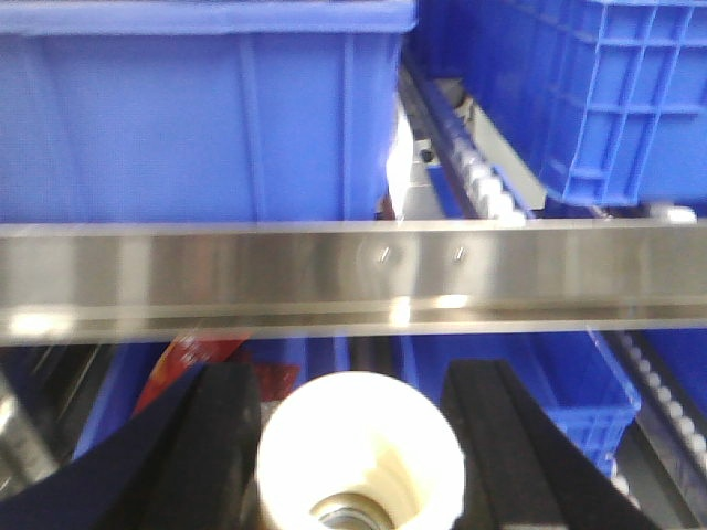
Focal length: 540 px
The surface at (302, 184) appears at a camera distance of 38.2 cm.
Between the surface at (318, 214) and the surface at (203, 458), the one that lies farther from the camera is the surface at (318, 214).
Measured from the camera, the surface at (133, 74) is 33.2 cm away.
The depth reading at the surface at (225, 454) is 8.6 cm.
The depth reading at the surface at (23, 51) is 32.3 cm.
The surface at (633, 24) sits 36.3 cm from the camera.
